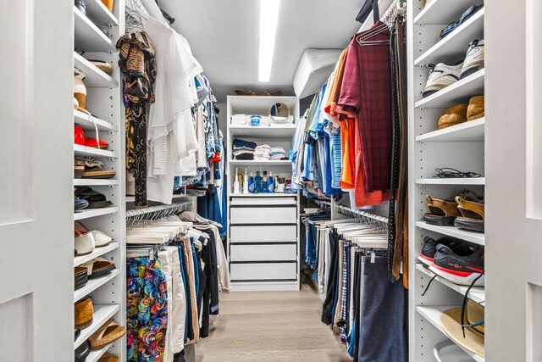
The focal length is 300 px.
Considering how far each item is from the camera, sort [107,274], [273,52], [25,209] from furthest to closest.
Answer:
[273,52], [107,274], [25,209]

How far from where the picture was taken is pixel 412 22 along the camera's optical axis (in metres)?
1.20

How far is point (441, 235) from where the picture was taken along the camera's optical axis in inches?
47.9

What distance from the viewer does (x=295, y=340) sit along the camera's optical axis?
2131 mm

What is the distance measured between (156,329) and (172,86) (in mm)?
1048

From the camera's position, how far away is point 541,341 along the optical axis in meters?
0.43

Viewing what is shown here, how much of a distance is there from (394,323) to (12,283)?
142 centimetres

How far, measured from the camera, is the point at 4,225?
40 cm

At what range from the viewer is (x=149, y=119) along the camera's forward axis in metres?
1.36

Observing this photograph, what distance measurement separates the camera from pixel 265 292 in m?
3.14

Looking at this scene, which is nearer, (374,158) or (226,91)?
(374,158)

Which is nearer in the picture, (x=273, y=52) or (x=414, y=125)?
(x=414, y=125)

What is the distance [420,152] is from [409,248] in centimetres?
39

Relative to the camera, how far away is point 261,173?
3.65 meters

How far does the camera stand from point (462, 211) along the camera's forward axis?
0.98 m

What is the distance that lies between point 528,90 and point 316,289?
301 cm

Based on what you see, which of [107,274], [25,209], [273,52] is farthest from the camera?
[273,52]

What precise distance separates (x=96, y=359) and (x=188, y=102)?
1024mm

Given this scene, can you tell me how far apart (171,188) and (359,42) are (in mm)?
1115

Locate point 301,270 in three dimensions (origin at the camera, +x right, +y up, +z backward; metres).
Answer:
(0.36, -1.06, -3.57)

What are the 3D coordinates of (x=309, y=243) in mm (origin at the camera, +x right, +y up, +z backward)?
(376, -611, -2945)

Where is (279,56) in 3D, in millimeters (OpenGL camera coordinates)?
(69, 1062, -2578)
